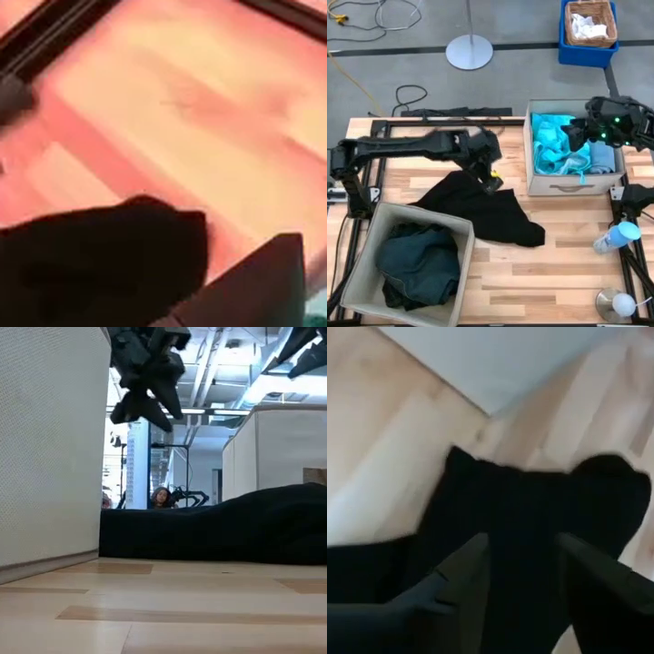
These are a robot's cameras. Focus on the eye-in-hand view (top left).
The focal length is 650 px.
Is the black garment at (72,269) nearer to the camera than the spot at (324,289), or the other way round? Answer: spot at (324,289)
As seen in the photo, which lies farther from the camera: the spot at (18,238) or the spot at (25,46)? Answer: spot at (25,46)
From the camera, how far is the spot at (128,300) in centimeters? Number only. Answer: 51.9
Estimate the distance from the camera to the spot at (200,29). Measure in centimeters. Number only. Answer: 66.2
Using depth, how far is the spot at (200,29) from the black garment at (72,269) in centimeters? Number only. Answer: 26.8
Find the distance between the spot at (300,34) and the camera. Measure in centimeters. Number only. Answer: 58.2
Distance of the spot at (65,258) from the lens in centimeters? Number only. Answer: 55.2
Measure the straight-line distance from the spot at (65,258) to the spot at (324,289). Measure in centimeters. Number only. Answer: 33.2
